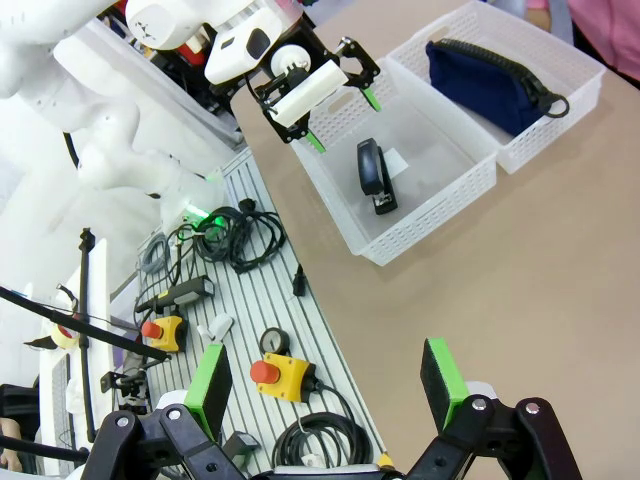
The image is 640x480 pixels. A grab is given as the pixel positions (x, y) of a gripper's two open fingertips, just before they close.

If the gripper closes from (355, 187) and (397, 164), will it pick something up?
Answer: Yes

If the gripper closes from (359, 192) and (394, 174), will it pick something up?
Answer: Yes

